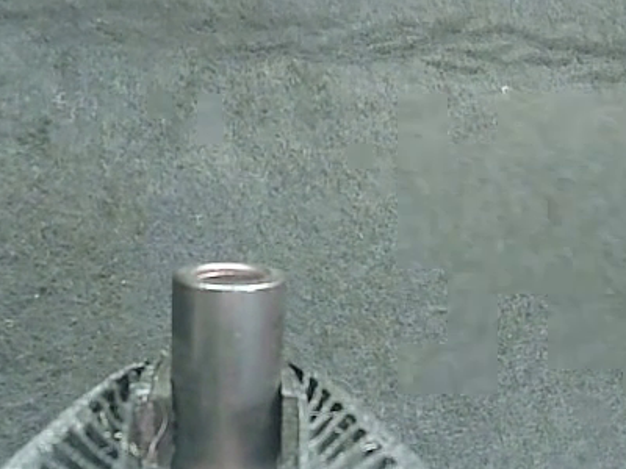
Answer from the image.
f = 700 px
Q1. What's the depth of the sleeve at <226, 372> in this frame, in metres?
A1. 0.115

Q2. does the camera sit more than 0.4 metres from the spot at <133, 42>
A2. nope

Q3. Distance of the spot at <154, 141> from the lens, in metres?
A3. 0.169

